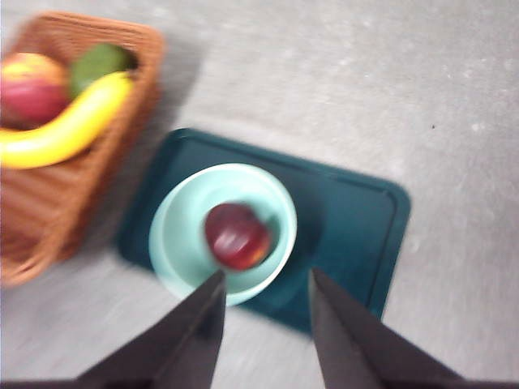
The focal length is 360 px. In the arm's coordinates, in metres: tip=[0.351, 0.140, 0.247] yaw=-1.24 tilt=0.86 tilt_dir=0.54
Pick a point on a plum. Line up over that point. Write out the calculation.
Plum: at (237, 235)
Where the gripper would land: (322, 339)
Error right in the picture ≈ -0.058 m
Error up in the picture ≈ 0.073 m
Picture right, in the arm's axes = (cos(yaw), sin(yaw)) = (cos(-1.24), sin(-1.24)) = (0.325, -0.946)
Picture up, in the arm's axes = (-sin(yaw), cos(yaw)) = (0.946, 0.325)
Move = error right * picture right + error up * picture up = -0.058 * (0.325, -0.946) + 0.073 * (0.946, 0.325) = (0.050, 0.079) m
Target = tip + move = (0.351, 0.140) + (0.050, 0.079) = (0.401, 0.219) m
Length of the move = sqrt(0.050^2 + 0.079^2) = 0.093 m
Lined up already (within 0.02 m)? 0.093 >= 0.02, so no
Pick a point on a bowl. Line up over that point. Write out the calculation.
Bowl: at (182, 235)
Where the gripper would land: (322, 339)
Error right in the picture ≈ -0.117 m
Error up in the picture ≈ 0.085 m
Picture right, in the arm's axes = (cos(yaw), sin(yaw)) = (cos(-1.24), sin(-1.24)) = (0.325, -0.946)
Picture up, in the arm's axes = (-sin(yaw), cos(yaw)) = (0.946, 0.325)
Move = error right * picture right + error up * picture up = -0.117 * (0.325, -0.946) + 0.085 * (0.946, 0.325) = (0.042, 0.138) m
Target = tip + move = (0.351, 0.140) + (0.042, 0.138) = (0.393, 0.278) m
Length of the move = sqrt(0.042^2 + 0.138^2) = 0.144 m
Lined up already (within 0.02 m)? 0.144 >= 0.02, so no
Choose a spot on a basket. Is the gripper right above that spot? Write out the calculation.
Basket: at (49, 203)
Where the gripper would land: (322, 339)
Error right in the picture ≈ -0.287 m
Error up in the picture ≈ 0.139 m
Picture right, in the arm's axes = (cos(yaw), sin(yaw)) = (cos(-1.24), sin(-1.24)) = (0.325, -0.946)
Picture up, in the arm's axes = (-sin(yaw), cos(yaw)) = (0.946, 0.325)
Move = error right * picture right + error up * picture up = -0.287 * (0.325, -0.946) + 0.139 * (0.946, 0.325) = (0.038, 0.317) m
Target = tip + move = (0.351, 0.140) + (0.038, 0.317) = (0.389, 0.457) m
Length of the move = sqrt(0.038^2 + 0.317^2) = 0.319 m
Lined up (within 0.02 m)? 0.319 >= 0.02, so no
